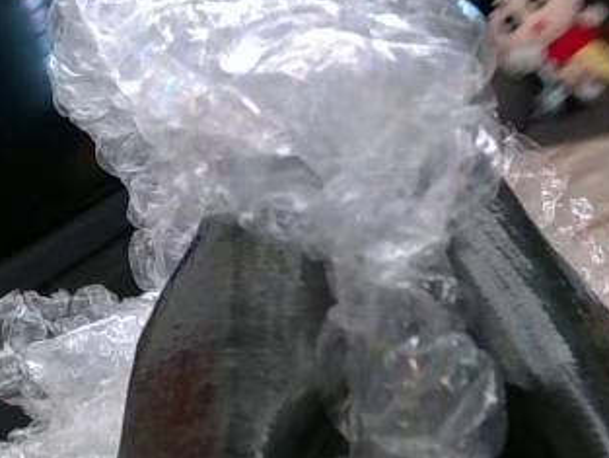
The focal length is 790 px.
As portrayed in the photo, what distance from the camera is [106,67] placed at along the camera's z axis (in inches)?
3.28

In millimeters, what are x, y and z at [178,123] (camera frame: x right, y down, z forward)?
(-13, -10, 78)

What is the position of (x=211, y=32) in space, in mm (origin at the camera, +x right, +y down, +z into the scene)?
(-10, -20, 81)

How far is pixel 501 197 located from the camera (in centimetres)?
7.0

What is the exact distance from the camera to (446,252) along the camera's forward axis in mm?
67

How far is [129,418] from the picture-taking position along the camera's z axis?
0.068 meters

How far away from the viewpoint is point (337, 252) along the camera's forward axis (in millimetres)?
66

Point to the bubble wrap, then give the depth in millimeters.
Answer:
[281,90], 73 millimeters

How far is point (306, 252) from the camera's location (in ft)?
0.219

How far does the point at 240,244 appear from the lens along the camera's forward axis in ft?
0.221

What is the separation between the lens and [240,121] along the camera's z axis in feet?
0.243
